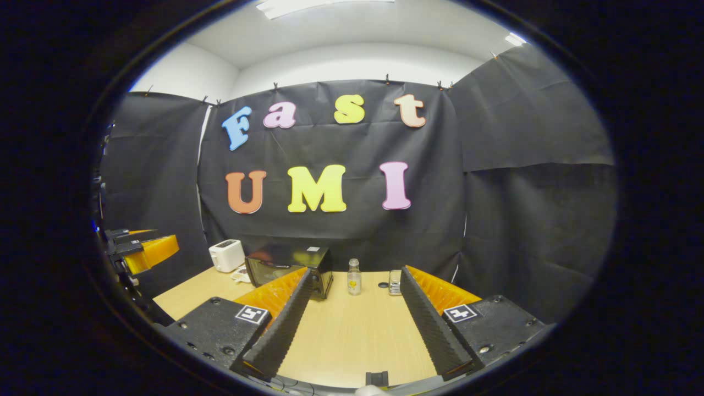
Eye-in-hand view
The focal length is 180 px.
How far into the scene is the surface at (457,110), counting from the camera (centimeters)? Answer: About 93.2cm
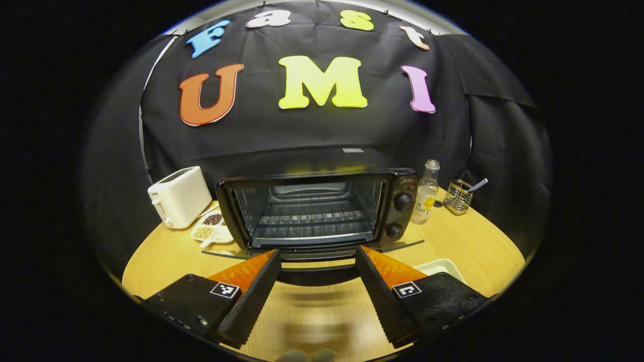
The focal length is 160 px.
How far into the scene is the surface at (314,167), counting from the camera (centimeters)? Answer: About 25.9cm
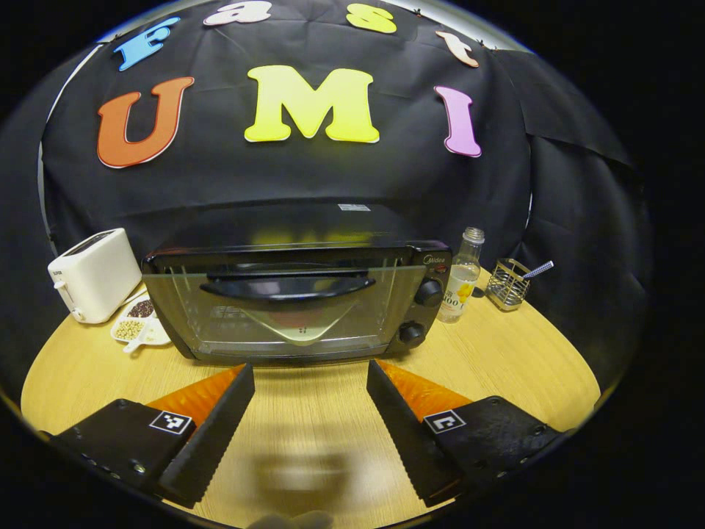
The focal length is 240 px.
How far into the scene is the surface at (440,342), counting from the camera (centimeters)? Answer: About 35.6cm
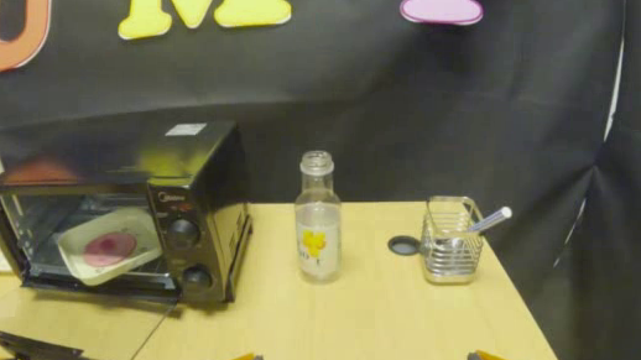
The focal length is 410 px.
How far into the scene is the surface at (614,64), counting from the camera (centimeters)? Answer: About 70.6cm
